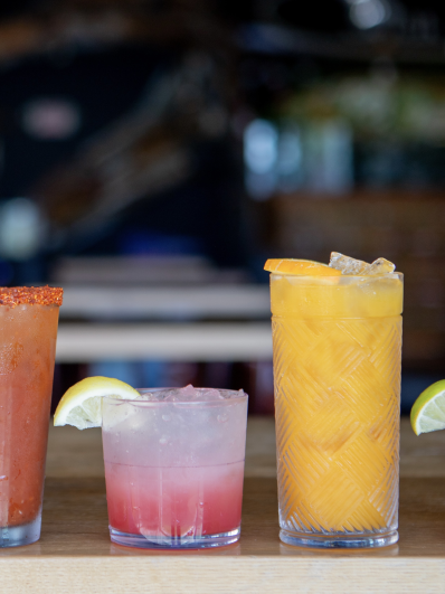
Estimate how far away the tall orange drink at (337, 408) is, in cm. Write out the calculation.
Opposite edges: (335, 275), (335, 546)
Real size ~ 20.1 cm
Size in pixels = 546 - 275 = 271 px
Focal length ~ 970 px
Depth = focal length * real size / size in pixels = 970 * 20.1 / 271 = 71.9 cm
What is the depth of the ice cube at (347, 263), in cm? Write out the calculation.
Opposite edges: (329, 259), (366, 272)
Real size ~ 3.0 cm
Size in pixels = sqrt((366 - 329)**2 + (272 - 259)**2) = 39 px
Depth = focal length * real size / size in pixels = 970 * 3.0 / 39 = 74.6 cm
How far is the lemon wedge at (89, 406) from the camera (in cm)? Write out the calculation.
Opposite edges: (54, 425), (120, 380)
Real size ~ 6.1 cm
Size in pixels = sqrt((120 - 54)**2 + (425 - 380)**2) = 80 px
Depth = focal length * real size / size in pixels = 970 * 6.1 / 80 = 74.0 cm
